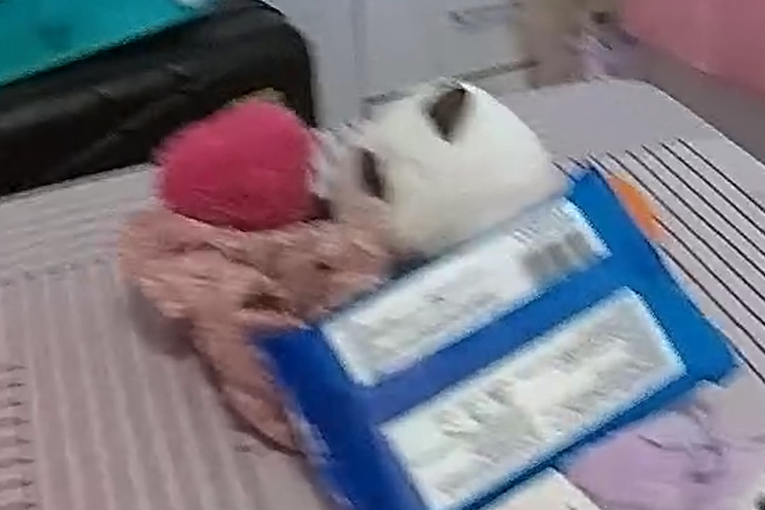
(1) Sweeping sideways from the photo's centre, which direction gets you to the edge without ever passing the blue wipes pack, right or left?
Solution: left
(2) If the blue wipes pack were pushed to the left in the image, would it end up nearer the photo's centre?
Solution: yes
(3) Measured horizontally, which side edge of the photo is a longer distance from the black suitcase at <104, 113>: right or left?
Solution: right
